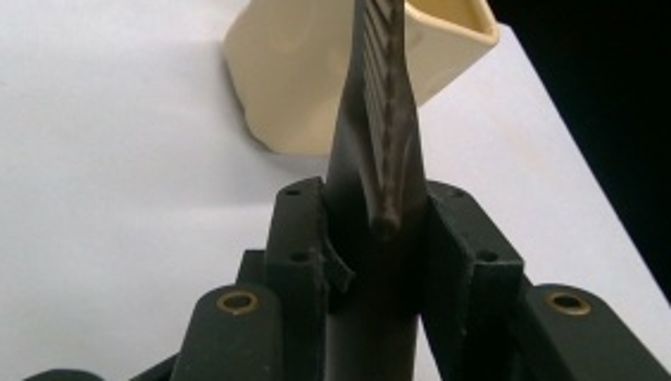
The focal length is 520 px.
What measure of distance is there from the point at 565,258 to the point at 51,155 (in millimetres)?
378

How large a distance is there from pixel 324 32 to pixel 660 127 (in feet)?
3.532

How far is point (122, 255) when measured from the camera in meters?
0.196

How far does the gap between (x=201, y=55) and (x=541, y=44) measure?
1.155 m

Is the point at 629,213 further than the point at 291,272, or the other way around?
the point at 629,213

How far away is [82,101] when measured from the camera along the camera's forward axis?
0.714ft

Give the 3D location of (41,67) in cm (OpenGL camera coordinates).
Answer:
(-12.4, 5.2, -21.3)

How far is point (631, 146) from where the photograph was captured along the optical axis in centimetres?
110.7

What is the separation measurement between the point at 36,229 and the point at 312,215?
136 millimetres

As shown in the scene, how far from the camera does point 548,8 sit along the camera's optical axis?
1234mm

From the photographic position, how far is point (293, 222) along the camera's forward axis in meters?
0.091

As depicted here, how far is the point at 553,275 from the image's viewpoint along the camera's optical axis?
0.397 metres

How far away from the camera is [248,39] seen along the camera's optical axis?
0.256 m

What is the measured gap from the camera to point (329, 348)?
99 mm

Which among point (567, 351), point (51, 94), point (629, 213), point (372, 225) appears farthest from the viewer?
point (629, 213)

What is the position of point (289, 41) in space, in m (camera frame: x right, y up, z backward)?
(-0.021, 0.066, -0.232)

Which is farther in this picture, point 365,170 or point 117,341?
point 117,341

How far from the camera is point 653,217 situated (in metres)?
1.073

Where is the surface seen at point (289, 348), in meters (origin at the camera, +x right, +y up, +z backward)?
(-0.007, -0.025, -0.080)

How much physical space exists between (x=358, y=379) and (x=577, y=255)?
1.285 ft

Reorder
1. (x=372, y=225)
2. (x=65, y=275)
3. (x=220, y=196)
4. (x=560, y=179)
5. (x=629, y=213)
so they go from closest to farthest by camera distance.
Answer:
(x=372, y=225) < (x=65, y=275) < (x=220, y=196) < (x=560, y=179) < (x=629, y=213)

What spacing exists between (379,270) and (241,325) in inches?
1.22
